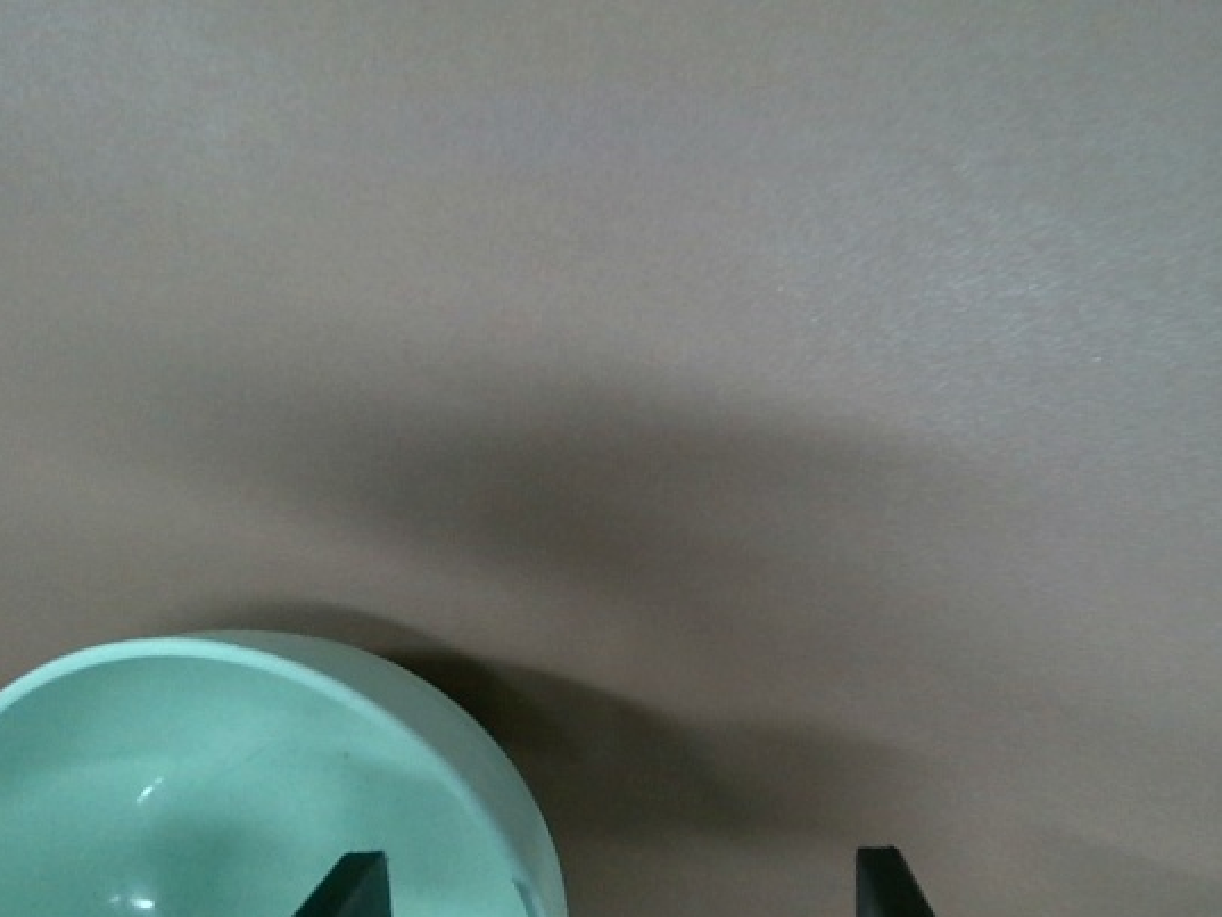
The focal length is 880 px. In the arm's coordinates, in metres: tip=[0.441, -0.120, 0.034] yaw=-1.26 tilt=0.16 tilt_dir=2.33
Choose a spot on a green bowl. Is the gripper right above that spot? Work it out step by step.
Green bowl: pixel (155, 799)
Going straight down, the gripper lands at: (663, 768)
Error right in the picture: about -0.121 m
Error up in the picture: about -0.006 m
Picture right, in the arm's axes = (cos(yaw), sin(yaw)) = (cos(-1.26), sin(-1.26)) = (0.306, -0.952)
Picture up, in the arm's axes = (-sin(yaw), cos(yaw)) = (0.952, 0.306)
Move = error right * picture right + error up * picture up = -0.121 * (0.306, -0.952) + (-0.006) * (0.952, 0.306) = (-0.043, 0.113) m
Goal = tip + move = (0.441, -0.120) + (-0.043, 0.113) = (0.398, -0.007) m
Distance to move = sqrt((-0.043)^2 + 0.113^2) = 0.121 m
Lined up (within 0.02 m)? 0.121 >= 0.02, so no
